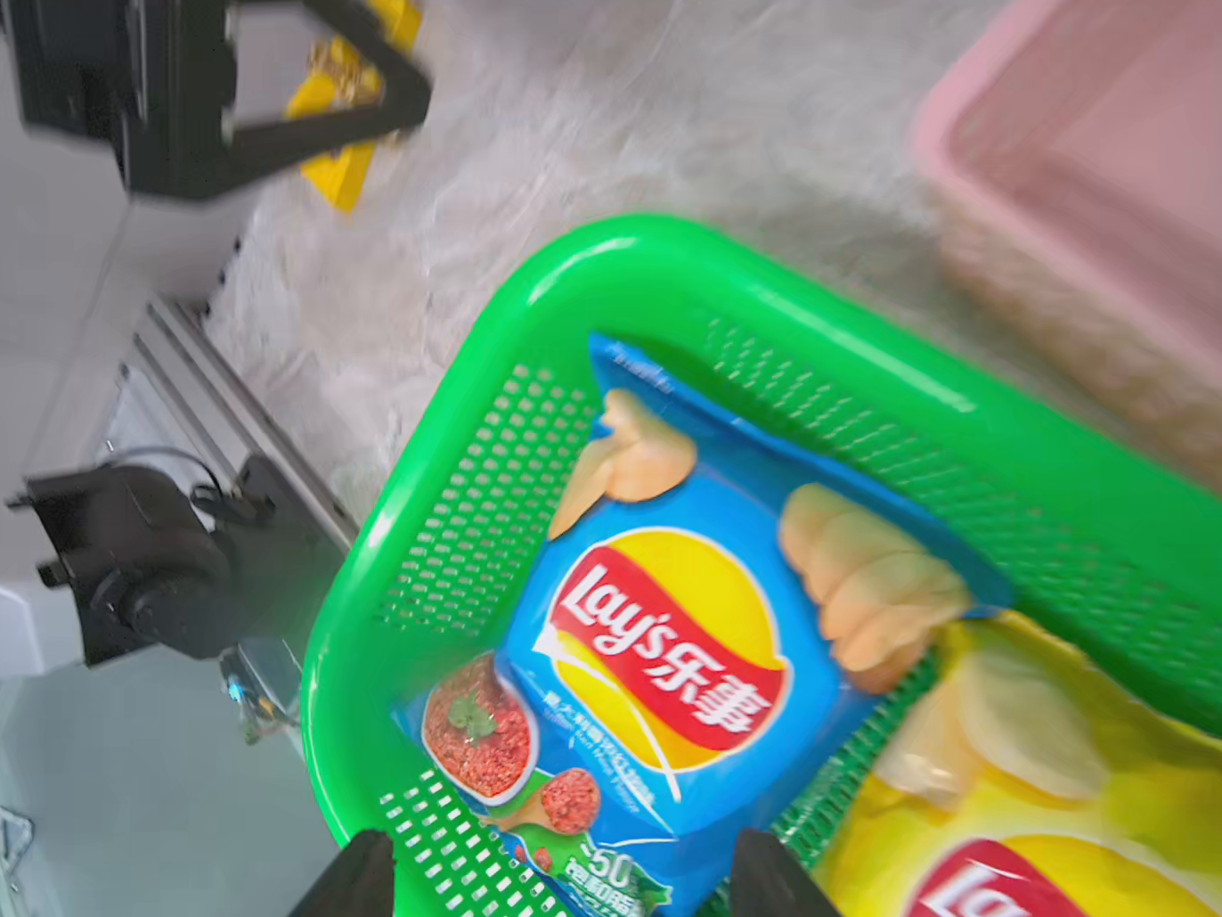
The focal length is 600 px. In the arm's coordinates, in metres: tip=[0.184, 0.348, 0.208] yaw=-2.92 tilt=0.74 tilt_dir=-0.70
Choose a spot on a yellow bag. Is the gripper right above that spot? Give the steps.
Yellow bag: at (1073, 875)
Spot straight below the gripper: (738, 709)
Offset right in the picture: about 0.084 m
Offset up in the picture: about -0.031 m
Picture right, in the arm's axes = (cos(yaw), sin(yaw)) = (cos(-2.92), sin(-2.92)) = (-0.976, -0.220)
Picture up, in the arm's axes = (-sin(yaw), cos(yaw)) = (0.220, -0.976)
Move = offset right * picture right + offset up * picture up = 0.084 * (-0.976, -0.220) + (-0.031) * (0.220, -0.976) = (-0.089, 0.012) m
New position = tip + move = (0.184, 0.348) + (-0.089, 0.012) = (0.095, 0.360) m
Distance to move = sqrt((-0.089)^2 + 0.012^2) = 0.090 m
Lined up (within 0.02 m)? 0.090 >= 0.02, so no
